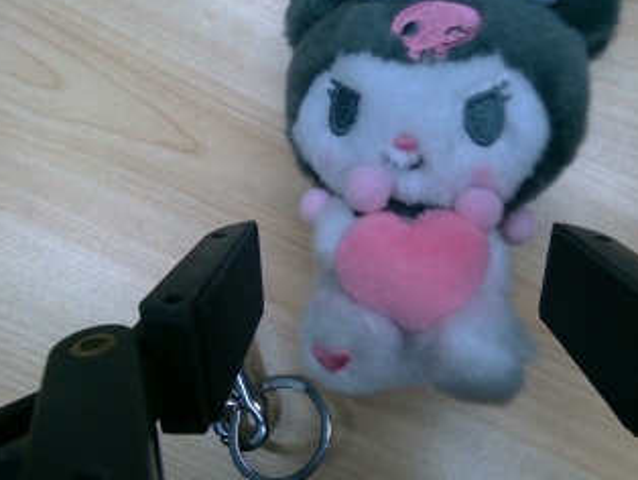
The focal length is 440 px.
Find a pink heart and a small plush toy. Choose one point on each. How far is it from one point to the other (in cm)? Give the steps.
Pink heart: at (411, 265), depth ~ 8.9 cm
Small plush toy: at (439, 92), depth ~ 9.3 cm
Difference in the image plane ~ 3.7 cm
Depth difference = 9.3 - 8.9 = 0.4 cm
Distance = sqrt(difference in the image plane**2 + depth difference**2) = sqrt(3.7**2 + 0.4**2) = 3.7 cm
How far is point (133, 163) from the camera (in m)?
0.137
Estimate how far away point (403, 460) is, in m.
0.135
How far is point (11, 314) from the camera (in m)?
0.134
